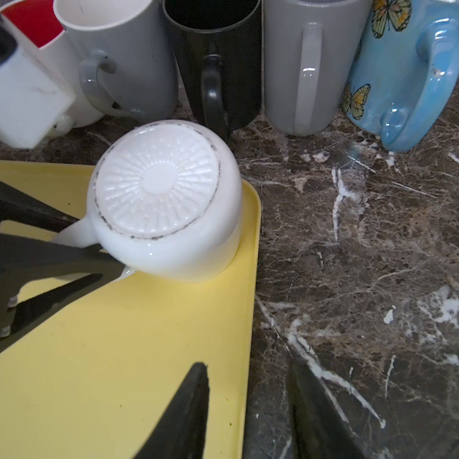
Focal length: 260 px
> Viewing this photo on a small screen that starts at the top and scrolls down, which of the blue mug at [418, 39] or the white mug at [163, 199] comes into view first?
the blue mug
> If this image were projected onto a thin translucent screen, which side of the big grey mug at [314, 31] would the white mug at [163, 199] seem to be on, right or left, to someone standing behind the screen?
right
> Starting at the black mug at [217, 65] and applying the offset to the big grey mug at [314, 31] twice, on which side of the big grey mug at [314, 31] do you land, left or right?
right
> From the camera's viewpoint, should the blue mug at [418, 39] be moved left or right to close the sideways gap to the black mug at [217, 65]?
left
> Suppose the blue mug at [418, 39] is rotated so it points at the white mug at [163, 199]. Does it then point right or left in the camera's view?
left
